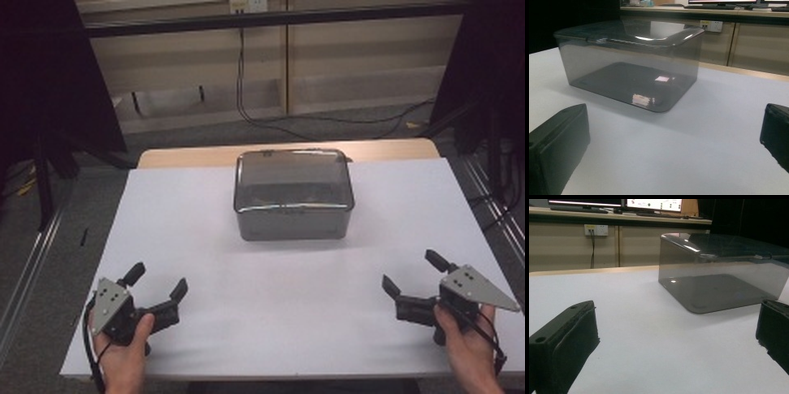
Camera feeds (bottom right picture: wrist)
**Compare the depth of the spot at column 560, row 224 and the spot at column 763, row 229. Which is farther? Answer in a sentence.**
From the camera's viewpoint, the farther of the spot at column 560, row 224 and the spot at column 763, row 229 is the spot at column 763, row 229.

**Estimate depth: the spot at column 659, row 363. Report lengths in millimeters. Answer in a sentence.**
Looking through the camera, the spot at column 659, row 363 is about 199 mm away.

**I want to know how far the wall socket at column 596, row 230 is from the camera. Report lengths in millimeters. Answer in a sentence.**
The camera sees the wall socket at column 596, row 230 at a depth of 1324 mm.

